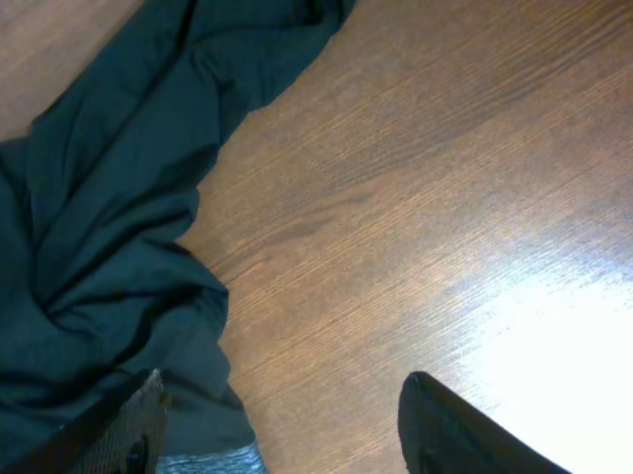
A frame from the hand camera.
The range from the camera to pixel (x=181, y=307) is 34.1 centimeters.
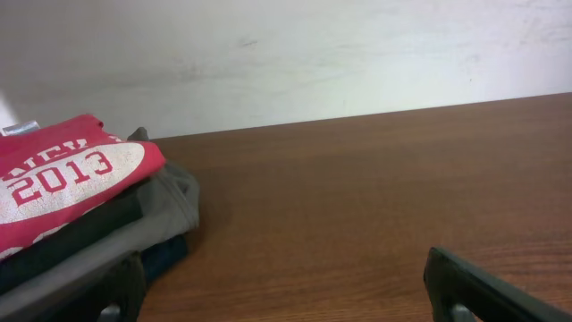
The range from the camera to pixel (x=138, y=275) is 9.1 centimeters.
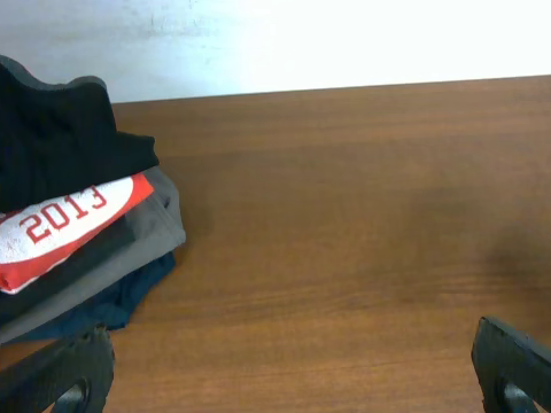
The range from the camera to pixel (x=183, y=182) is 55.0 centimeters.
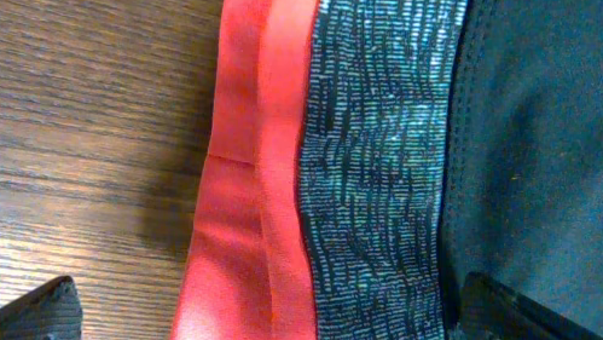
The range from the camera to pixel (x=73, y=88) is 10.3 centimeters.
